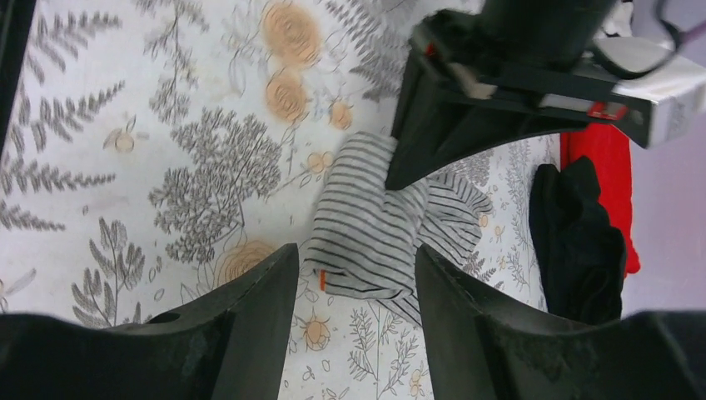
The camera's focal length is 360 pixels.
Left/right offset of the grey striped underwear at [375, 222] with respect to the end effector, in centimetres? 1.3 cm to the right, approximately.
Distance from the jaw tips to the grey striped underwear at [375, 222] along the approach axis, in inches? Close to 2.1 in.
